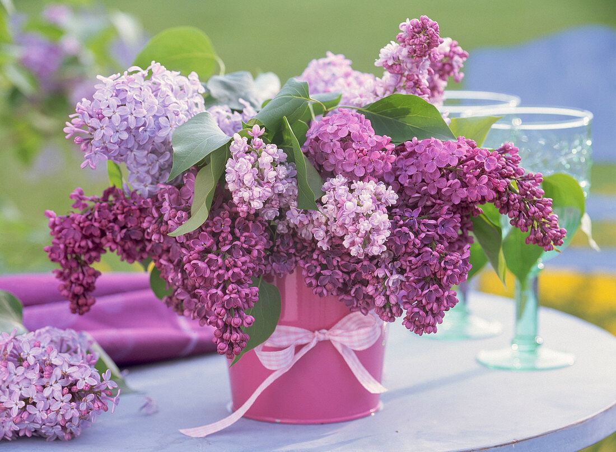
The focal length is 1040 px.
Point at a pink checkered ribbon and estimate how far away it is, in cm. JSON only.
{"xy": [287, 358], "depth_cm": 73.4}
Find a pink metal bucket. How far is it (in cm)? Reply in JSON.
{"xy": [312, 371], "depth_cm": 74.2}
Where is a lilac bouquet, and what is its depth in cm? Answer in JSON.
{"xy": [293, 186], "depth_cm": 66.6}
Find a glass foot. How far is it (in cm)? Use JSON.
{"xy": [525, 359], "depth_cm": 89.0}
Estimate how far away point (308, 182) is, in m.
0.667
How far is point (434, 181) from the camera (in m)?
0.676
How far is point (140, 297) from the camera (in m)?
0.980
